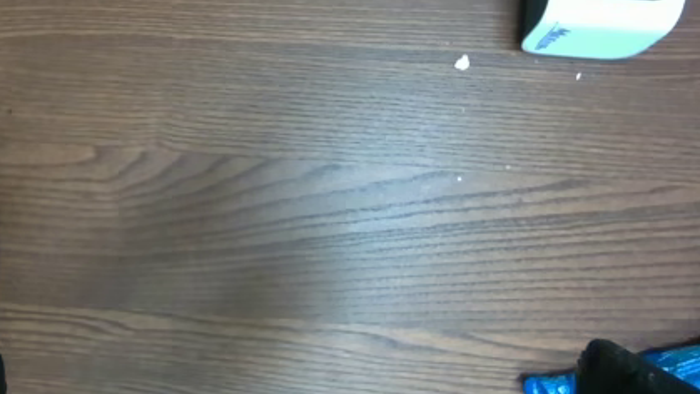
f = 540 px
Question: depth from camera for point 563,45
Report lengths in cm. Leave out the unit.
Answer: 41.4

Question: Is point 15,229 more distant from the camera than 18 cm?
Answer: yes

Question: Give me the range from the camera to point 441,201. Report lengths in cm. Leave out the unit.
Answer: 42.2

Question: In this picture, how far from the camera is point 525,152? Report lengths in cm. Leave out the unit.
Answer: 43.0

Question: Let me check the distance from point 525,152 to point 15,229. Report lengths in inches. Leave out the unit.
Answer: 15.5

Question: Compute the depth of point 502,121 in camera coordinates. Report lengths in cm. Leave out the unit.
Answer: 42.9

